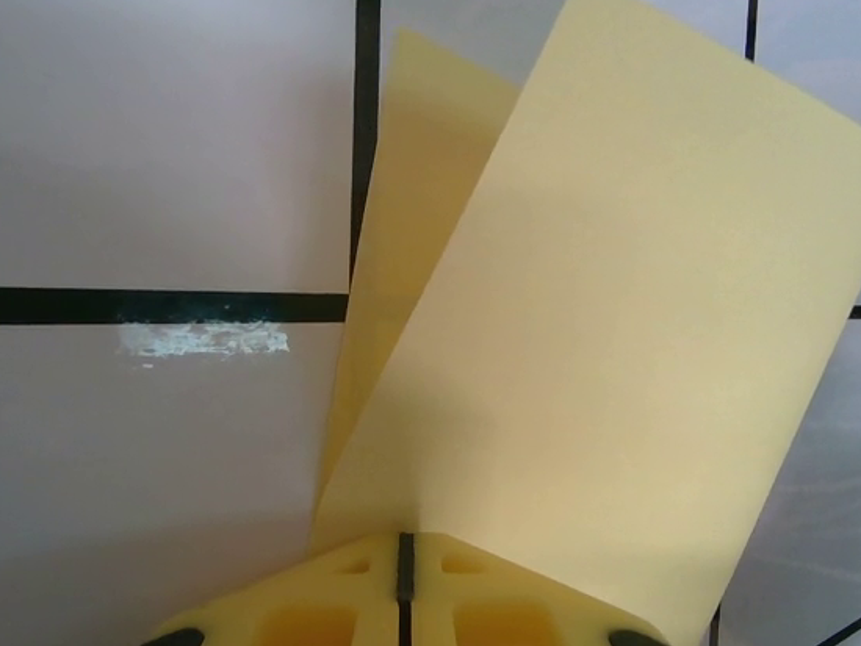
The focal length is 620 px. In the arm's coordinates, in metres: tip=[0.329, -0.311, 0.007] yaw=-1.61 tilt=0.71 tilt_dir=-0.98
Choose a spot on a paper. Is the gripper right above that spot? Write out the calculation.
Paper: pixel (515, 441)
Spot straight below the gripper: (396, 556)
Gap right in the picture ≈ 0.017 m
Gap up in the picture ≈ 0.018 m
Picture right, in the arm's axes = (cos(yaw), sin(yaw)) = (cos(-1.61), sin(-1.61)) = (-0.039, -0.999)
Picture up, in the arm's axes = (-sin(yaw), cos(yaw)) = (0.999, -0.039)
Move = gap right × picture right + gap up × picture up = 0.017 × (-0.039, -0.999) + 0.018 × (0.999, -0.039) = (0.017, -0.018) m
Goal = tip + move = (0.329, -0.311) + (0.017, -0.018) = (0.346, -0.329) m
Distance to move = √(0.017² + (-0.018)²) = 0.025 m
Lined up (within 0.02 m)? 0.025 ≥ 0.02, so no
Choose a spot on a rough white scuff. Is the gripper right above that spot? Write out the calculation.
Rough white scuff: pixel (227, 340)
Spot straight below the gripper: (396, 556)
Gap right in the picture ≈ -0.025 m
Gap up in the picture ≈ 0.035 m
Picture right, in the arm's axes = (cos(yaw), sin(yaw)) = (cos(-1.61), sin(-1.61)) = (-0.039, -0.999)
Picture up, in the arm's axes = (-sin(yaw), cos(yaw)) = (0.999, -0.039)
Move = gap right × picture right + gap up × picture up = -0.025 × (-0.039, -0.999) + 0.035 × (0.999, -0.039) = (0.036, 0.024) m
Goal = tip + move = (0.329, -0.311) + (0.036, 0.024) = (0.365, -0.287) m
Distance to move = √(0.036² + 0.024²) = 0.043 m
Lined up (within 0.02 m)? 0.043 ≥ 0.02, so no
